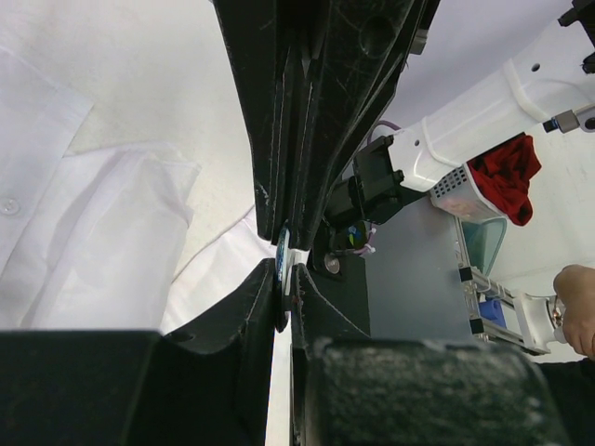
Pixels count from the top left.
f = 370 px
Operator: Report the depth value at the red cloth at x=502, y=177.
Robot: 814 millimeters
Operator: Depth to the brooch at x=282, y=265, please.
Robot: 130 millimeters
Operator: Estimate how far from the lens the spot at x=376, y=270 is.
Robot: 583 millimeters
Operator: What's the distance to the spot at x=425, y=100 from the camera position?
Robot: 727 millimeters
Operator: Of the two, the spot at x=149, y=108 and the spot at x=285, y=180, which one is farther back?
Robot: The spot at x=149, y=108
